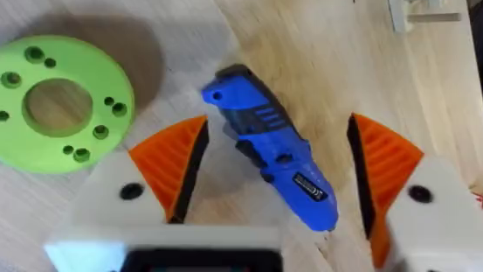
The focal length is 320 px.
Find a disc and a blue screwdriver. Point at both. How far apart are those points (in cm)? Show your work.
Disc: at (55, 101), depth ~ 21.4 cm
Blue screwdriver: at (272, 160), depth ~ 26.3 cm
Difference in the image plane ~ 15.4 cm
Depth difference = 26.3 - 21.4 = 4.9 cm
Straight-line distance = sqrt(difference in the image plane**2 + depth difference**2) = sqrt(15.4**2 + 4.9**2) = 16.2 cm
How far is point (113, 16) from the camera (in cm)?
22.2
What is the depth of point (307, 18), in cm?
30.7
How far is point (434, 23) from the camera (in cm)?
41.1
